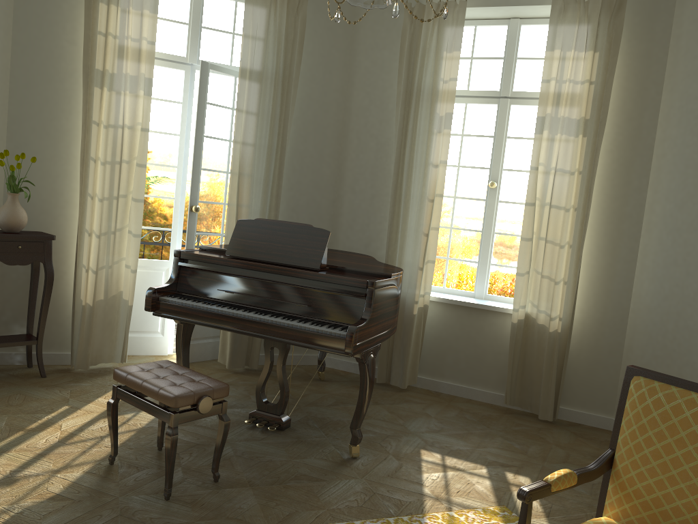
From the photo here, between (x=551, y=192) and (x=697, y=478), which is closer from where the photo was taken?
(x=697, y=478)

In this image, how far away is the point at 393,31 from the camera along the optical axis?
5.53 meters

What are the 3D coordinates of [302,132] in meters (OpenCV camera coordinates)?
(-0.43, -1.21, 5.63)

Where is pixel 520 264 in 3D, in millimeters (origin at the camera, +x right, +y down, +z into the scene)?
(1417, 20, 4998)

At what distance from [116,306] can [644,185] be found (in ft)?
14.5

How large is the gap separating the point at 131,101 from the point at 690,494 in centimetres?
458

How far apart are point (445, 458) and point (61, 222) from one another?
3.56m

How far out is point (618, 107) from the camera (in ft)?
15.8

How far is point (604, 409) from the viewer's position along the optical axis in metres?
4.95

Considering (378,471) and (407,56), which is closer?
(378,471)

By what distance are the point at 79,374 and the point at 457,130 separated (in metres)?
3.92

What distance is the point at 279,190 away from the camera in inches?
212

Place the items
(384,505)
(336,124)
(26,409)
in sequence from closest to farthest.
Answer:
1. (384,505)
2. (26,409)
3. (336,124)

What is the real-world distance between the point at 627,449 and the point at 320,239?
2223mm

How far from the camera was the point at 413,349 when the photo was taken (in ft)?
17.6

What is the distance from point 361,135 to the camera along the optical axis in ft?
18.7

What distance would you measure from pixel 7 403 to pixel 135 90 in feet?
8.39

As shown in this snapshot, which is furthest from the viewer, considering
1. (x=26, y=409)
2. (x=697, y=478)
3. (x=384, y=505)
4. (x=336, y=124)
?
(x=336, y=124)

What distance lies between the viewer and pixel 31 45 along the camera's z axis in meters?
4.75

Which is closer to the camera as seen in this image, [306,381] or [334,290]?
[334,290]

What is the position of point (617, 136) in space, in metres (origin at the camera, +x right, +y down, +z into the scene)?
(2.14, -1.00, 4.83)

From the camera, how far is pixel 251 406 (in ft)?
15.0

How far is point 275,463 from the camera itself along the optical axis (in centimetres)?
364
